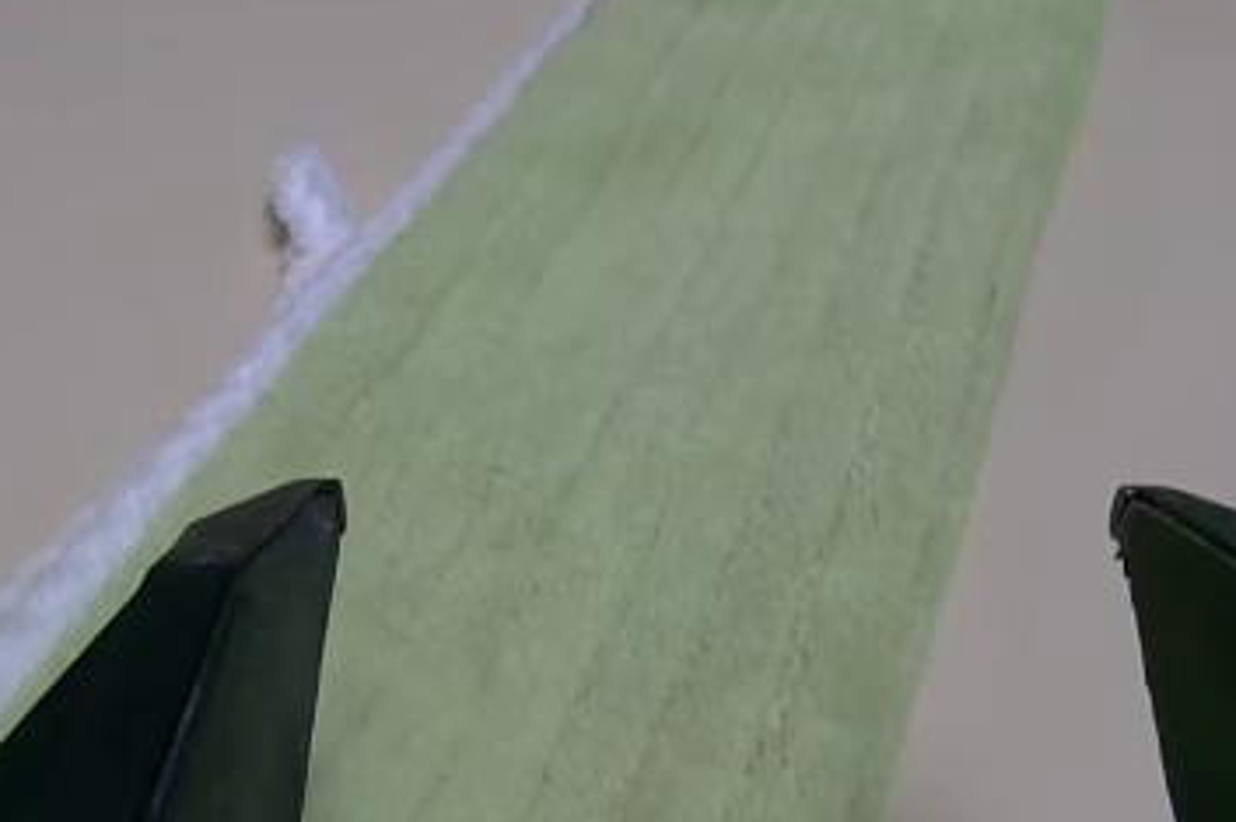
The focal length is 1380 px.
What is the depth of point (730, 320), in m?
0.218
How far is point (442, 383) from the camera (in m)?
0.210
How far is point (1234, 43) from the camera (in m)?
0.287
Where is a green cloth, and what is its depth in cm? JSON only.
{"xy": [649, 404], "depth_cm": 20.6}
